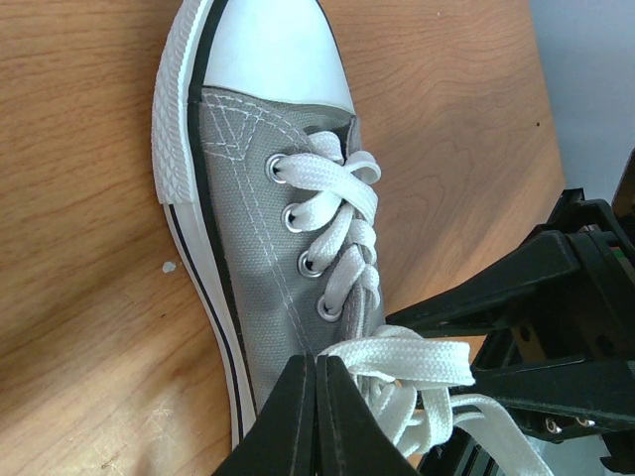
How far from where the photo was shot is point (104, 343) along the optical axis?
12.1 centimetres

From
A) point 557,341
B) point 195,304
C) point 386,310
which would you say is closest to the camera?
point 195,304

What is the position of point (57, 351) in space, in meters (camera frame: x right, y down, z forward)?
(-0.075, 0.033, 0.112)

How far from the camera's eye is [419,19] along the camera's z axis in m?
0.280

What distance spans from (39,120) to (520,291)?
0.176 meters

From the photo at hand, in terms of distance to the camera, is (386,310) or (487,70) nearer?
(386,310)

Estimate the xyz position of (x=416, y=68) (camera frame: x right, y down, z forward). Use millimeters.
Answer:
(72, -121, 272)

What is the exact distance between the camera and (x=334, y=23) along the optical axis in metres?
0.213

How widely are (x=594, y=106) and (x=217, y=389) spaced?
62.7cm

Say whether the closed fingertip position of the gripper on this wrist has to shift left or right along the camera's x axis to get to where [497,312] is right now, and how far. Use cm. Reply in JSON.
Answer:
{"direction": "right", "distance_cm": 8.5}

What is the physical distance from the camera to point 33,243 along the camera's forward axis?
0.362ft

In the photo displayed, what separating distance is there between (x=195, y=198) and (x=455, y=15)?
314mm

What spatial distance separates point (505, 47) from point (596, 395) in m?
0.397

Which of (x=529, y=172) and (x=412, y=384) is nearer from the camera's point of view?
(x=412, y=384)

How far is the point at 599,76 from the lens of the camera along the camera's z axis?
517 millimetres

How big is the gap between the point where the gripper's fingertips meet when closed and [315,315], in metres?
0.033

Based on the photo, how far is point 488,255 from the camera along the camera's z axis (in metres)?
0.340

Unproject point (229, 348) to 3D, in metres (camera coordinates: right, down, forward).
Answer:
(-0.030, 0.039, 0.140)

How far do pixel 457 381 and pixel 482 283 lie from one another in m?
0.056

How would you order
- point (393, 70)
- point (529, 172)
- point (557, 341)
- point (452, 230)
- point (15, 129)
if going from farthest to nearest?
point (529, 172), point (452, 230), point (393, 70), point (557, 341), point (15, 129)

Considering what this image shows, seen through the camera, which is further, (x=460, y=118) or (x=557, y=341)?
(x=460, y=118)

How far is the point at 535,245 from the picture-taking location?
0.156 metres

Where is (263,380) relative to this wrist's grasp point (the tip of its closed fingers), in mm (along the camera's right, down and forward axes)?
(-16, 9, 24)

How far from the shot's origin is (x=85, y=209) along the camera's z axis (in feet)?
0.395

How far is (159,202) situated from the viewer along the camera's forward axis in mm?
133

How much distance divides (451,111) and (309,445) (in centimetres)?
30.2

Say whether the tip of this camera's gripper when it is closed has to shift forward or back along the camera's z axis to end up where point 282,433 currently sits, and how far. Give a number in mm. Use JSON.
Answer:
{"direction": "back", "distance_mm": 36}
